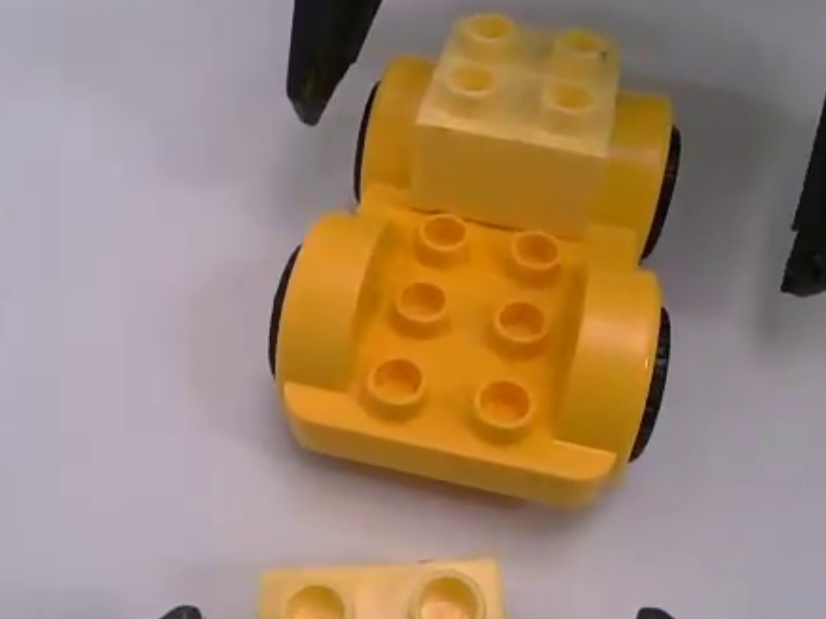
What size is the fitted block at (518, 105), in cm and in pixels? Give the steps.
Actual size ~ 3.7 cm
Edges: (497, 222), (532, 28)
Size in the image = sqrt((532 - 497)**2 + (222 - 28)**2) = 197 px
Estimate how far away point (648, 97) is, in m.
0.139
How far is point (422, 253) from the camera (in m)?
0.128
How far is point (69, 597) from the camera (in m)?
0.116
